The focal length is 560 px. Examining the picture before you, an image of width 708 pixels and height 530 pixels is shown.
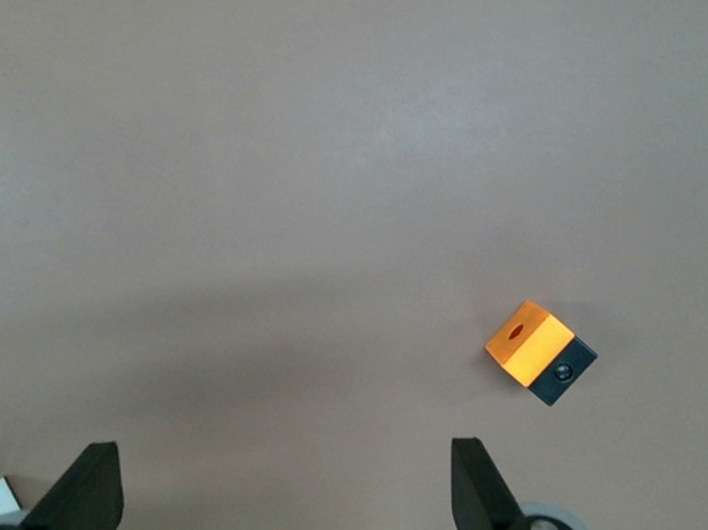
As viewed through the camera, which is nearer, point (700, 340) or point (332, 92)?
point (332, 92)

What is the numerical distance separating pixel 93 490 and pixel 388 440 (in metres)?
0.555

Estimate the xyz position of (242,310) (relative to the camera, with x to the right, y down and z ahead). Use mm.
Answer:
(-127, 50, 631)

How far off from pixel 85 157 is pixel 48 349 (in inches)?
8.91

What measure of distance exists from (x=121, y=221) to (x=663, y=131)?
599 mm

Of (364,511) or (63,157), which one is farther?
(364,511)

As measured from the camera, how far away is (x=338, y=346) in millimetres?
640

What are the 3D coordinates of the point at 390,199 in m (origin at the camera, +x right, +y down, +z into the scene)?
(0.039, -0.072, 0.617)

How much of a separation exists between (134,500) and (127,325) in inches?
8.35

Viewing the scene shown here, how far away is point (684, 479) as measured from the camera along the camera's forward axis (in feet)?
2.195

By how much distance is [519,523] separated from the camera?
0.109 metres

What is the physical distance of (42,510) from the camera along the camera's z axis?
0.372 ft

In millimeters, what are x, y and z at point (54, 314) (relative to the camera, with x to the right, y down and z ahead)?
(-345, 57, 629)

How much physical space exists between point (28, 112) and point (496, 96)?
513 millimetres

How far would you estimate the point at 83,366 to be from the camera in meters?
0.638

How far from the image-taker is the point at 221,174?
0.610 metres

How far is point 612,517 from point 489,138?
0.461 meters

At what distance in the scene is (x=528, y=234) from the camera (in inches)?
24.62

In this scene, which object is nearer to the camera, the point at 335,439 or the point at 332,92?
the point at 332,92

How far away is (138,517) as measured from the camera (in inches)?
26.19

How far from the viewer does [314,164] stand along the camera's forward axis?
2.002 ft
